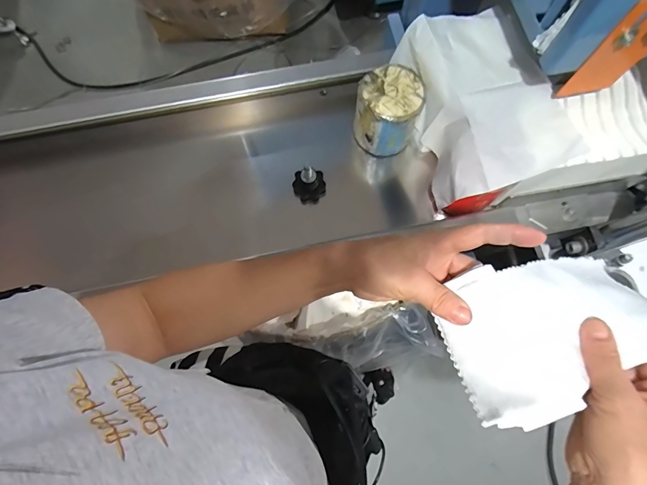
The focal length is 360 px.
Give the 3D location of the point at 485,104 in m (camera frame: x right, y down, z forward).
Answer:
(0.185, -0.158, 0.410)

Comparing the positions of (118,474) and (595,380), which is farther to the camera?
(595,380)

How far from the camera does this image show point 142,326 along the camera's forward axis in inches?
12.88

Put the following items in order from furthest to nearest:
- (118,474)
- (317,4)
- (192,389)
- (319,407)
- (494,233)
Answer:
(317,4) > (319,407) > (494,233) > (192,389) > (118,474)

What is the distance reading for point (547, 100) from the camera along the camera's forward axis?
0.418 metres

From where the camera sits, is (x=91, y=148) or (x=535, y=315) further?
(x=91, y=148)

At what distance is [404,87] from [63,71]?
2.081 metres

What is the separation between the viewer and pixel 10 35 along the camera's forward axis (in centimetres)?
167.3

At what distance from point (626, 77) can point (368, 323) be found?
509 millimetres

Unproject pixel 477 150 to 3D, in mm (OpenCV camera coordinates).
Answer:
(177, -105, 410)

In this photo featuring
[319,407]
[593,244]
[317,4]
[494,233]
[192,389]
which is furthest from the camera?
[317,4]

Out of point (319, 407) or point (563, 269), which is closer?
point (563, 269)

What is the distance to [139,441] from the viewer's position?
7.65 inches

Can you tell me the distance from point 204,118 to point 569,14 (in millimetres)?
486

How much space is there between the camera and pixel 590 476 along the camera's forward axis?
0.802 ft

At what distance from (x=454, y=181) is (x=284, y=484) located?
36.2 centimetres

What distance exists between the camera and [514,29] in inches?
17.90

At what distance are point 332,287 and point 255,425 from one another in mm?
124

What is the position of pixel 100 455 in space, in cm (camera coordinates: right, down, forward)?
(-11.1, 10.6, 17.8)

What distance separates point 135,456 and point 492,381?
24.1cm

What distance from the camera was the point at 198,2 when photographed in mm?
1383

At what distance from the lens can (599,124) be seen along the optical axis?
0.424 meters

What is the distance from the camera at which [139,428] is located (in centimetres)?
19.8
